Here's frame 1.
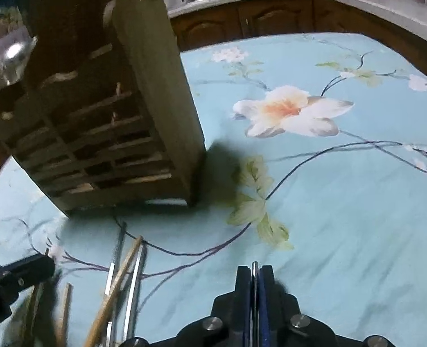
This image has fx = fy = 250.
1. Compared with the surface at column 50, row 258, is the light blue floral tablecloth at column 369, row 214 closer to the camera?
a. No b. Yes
b
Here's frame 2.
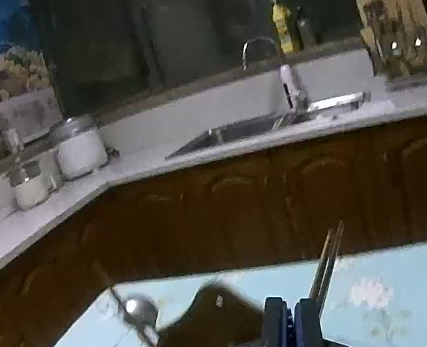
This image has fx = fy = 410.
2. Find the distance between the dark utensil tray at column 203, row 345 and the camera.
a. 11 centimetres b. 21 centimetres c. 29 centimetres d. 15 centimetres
c
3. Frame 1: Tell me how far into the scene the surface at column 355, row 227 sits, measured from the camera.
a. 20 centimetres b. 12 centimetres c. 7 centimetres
b
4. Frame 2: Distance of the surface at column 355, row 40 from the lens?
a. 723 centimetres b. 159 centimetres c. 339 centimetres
b
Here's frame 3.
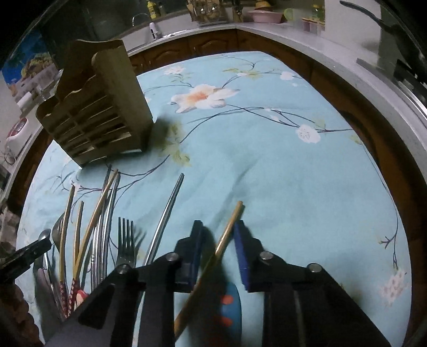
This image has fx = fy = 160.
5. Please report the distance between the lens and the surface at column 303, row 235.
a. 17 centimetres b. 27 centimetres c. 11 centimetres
c
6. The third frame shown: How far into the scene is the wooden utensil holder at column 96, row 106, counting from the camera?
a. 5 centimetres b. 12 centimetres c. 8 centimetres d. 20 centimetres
b
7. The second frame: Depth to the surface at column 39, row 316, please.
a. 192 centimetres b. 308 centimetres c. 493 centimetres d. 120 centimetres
d
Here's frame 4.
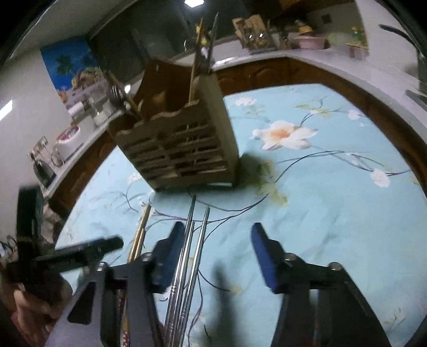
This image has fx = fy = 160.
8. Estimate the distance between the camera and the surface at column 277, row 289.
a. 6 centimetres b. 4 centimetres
a
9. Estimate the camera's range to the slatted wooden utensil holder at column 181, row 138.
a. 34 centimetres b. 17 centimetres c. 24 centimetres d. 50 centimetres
b
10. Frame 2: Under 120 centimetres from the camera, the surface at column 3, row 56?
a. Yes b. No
b
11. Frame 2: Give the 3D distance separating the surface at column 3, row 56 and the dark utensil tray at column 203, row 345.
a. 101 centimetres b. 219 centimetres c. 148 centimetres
b
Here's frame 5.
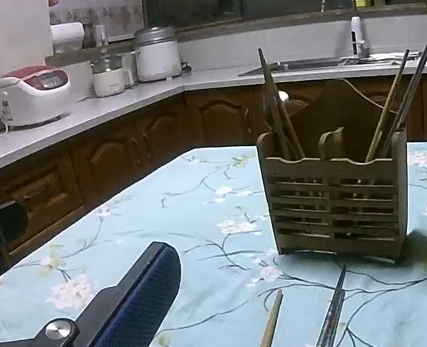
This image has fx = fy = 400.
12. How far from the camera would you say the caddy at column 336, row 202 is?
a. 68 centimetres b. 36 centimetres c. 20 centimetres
b
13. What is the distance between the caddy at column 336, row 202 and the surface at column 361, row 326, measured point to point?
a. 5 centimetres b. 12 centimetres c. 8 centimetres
b
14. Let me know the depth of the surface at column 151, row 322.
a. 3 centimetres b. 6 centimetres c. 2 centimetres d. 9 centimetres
d
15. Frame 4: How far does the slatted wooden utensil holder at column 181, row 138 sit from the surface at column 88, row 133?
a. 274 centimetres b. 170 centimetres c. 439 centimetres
b
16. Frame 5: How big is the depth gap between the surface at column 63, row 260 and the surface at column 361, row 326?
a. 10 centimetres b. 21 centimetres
b
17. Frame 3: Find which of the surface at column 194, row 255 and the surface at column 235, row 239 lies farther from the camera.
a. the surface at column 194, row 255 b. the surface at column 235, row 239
b
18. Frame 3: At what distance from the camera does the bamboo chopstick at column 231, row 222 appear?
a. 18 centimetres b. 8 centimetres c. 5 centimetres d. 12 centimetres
d
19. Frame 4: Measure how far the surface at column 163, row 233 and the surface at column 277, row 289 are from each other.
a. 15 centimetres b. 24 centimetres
a
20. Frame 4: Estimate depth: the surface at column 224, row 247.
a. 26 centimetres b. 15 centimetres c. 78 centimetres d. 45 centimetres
b
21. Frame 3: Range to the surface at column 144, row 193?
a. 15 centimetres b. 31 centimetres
a
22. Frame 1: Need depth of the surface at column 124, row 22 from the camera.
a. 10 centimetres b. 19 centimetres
a
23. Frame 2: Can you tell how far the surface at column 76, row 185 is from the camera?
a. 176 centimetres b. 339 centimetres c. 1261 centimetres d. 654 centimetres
a
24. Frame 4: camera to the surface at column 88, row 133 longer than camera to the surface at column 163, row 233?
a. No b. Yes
b
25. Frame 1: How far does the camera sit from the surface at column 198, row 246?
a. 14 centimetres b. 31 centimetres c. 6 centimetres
a
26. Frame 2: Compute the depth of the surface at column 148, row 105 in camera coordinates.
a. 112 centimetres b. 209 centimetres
b
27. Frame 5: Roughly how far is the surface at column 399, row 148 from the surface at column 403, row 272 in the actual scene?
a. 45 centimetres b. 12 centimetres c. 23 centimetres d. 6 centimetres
b
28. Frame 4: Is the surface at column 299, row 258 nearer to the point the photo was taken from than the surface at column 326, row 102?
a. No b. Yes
b
